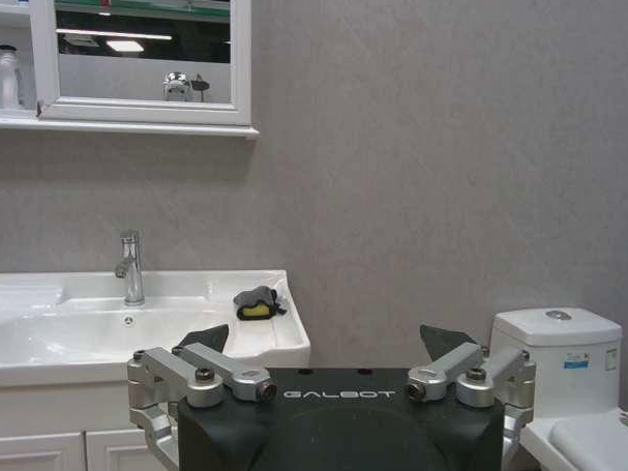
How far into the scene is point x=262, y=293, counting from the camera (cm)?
98.9cm

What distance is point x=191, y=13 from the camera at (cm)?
94.5cm

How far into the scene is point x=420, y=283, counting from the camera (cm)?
124.5cm

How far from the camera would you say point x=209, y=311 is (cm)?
102.0cm

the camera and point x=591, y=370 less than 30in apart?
No

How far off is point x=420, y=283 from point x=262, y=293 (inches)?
20.5in

